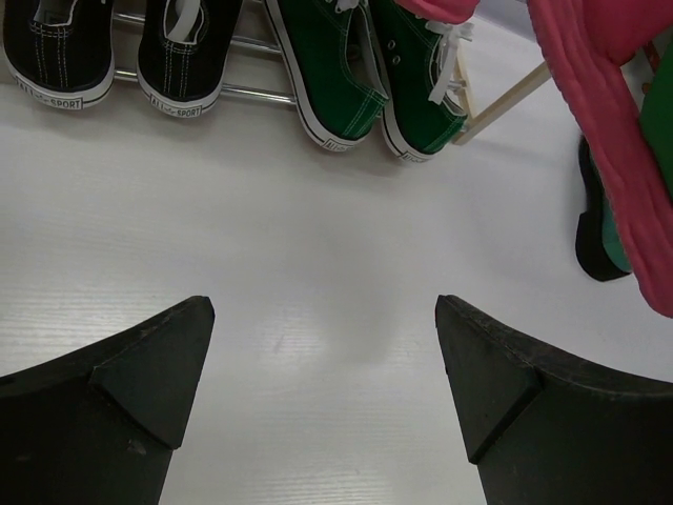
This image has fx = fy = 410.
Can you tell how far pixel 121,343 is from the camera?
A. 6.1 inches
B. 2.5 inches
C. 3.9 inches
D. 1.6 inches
C
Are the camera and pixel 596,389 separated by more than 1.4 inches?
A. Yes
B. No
A
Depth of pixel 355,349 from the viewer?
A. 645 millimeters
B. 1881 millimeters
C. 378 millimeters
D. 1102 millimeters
C
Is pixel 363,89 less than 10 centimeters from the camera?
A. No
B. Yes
A
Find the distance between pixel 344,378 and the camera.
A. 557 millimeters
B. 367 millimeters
B
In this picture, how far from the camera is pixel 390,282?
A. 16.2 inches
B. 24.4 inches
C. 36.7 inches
A
